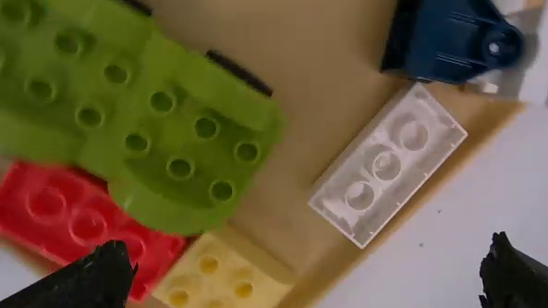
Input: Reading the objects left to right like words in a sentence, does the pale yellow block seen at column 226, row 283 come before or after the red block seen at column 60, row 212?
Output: after
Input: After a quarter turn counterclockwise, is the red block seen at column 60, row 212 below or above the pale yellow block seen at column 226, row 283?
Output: below
